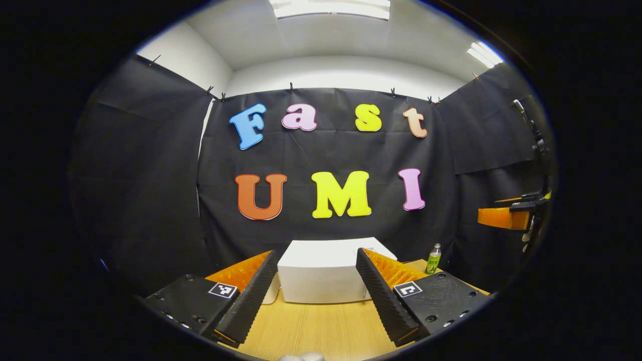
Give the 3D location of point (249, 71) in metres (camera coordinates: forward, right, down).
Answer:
(1.059, -0.652, -1.184)

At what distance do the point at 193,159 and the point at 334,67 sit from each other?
4.479 ft

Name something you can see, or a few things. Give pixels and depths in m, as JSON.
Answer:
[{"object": "green drink bottle", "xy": [434, 258], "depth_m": 0.413}, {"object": "microwave", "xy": [321, 273], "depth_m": 0.412}]

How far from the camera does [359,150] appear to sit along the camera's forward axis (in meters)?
0.917

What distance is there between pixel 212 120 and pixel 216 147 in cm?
24.9

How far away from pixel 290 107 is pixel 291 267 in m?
1.006

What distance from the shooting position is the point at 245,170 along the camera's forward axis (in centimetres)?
86.2

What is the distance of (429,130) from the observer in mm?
887

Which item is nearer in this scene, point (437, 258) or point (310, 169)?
point (437, 258)

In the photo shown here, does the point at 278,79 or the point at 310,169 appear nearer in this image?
the point at 310,169

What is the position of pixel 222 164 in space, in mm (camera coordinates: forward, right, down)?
(834, -574, -125)

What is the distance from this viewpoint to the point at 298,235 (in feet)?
2.742

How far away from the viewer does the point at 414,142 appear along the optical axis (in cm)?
90.2

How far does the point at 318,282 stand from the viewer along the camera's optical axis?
411 mm

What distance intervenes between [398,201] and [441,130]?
2.320ft

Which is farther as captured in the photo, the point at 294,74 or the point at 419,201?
the point at 294,74

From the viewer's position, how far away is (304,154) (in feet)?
2.990

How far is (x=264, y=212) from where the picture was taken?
0.835 meters
